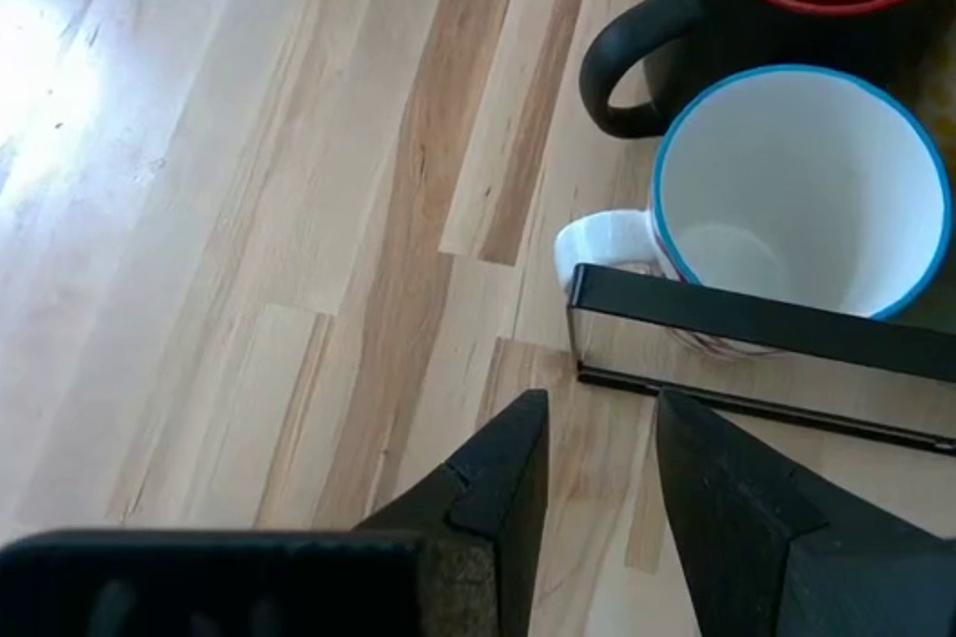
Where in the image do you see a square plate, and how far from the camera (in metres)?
I can't find the square plate in this picture.
